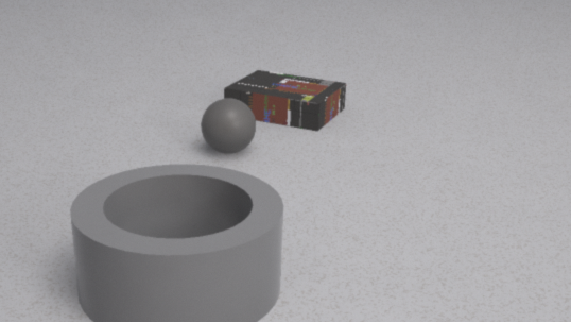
Prompt: Taking depth into account, what's the distance between the ball seen at <228, 125> and the box seen at <290, 99> (cm)?
Response: The segment joining the ball seen at <228, 125> and the box seen at <290, 99> has a length of 9.7 centimeters.

Prompt: Taking depth into account, what's the distance between the point at <146, 148> and the point at <223, 282> (cm)?
Response: The segment joining the point at <146, 148> and the point at <223, 282> has a length of 26.2 centimeters.

Prompt: Taking depth into account, what's the distance between the point at <118, 318> and the point at <217, 105> (cm)?
Response: The segment joining the point at <118, 318> and the point at <217, 105> has a length of 24.3 centimeters.

Prompt: Taking depth into account, what's the distance between the point at <168, 310> and the point at <329, 264> (cm)?
Response: The segment joining the point at <168, 310> and the point at <329, 264> has a length of 11.6 centimeters.

